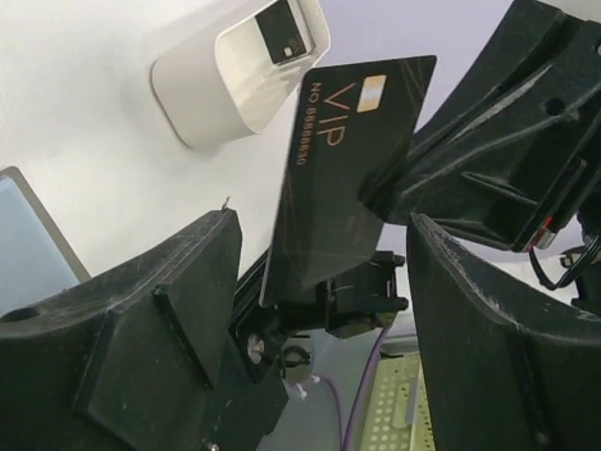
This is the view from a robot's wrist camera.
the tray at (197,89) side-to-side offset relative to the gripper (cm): 12.2 left
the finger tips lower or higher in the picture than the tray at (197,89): lower
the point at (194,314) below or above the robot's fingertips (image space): below
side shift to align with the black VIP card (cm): 0.9 right
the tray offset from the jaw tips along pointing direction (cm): 25.0
